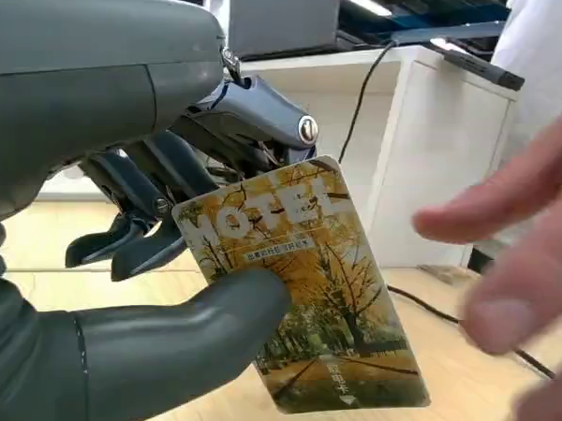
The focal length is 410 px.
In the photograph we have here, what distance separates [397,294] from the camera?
40.5 cm

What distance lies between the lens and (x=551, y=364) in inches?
12.61

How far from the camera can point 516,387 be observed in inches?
10.76

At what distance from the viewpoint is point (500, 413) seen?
0.239 meters

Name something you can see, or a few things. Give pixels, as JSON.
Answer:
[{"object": "card", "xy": [305, 283]}]
